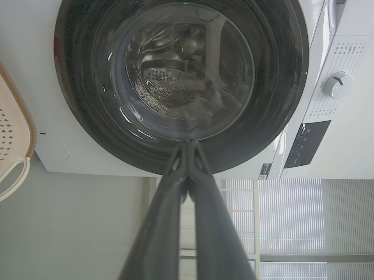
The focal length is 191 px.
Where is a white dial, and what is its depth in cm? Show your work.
Pixel: (337, 85)
Edge pixels: (329, 96), (346, 73)
Apparent size = sqrt((346 - 329)**2 + (96 - 73)**2) = 29 px
True size ~ 6.0 cm
Distance from the camera = focal length * true size / apparent size = 191 * 6.0 / 29 = 39.5 cm
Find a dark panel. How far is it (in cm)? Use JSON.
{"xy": [308, 142], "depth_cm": 51.2}
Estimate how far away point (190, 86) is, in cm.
46.0
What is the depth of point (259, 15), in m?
0.31
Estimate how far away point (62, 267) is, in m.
0.72
